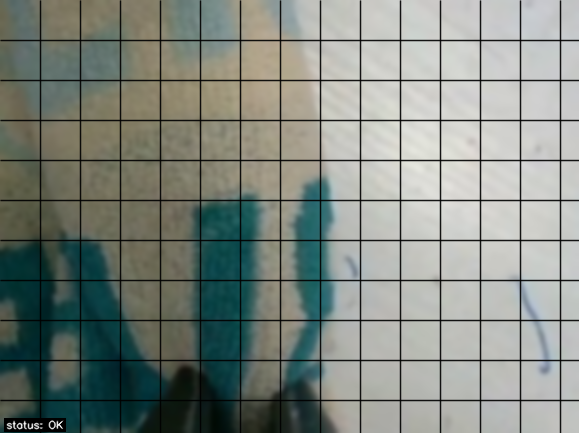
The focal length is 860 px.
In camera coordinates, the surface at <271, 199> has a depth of 14.0 cm.
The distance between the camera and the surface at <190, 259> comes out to 13.9 cm.
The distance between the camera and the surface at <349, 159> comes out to 18.5 cm.
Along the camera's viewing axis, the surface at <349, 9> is 18.3 cm out.
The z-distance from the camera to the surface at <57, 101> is 14.7 cm.
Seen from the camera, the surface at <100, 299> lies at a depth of 14.8 cm.
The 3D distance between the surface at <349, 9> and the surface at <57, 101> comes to 6.8 cm.
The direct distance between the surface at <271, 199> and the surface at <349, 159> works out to 4.8 cm.
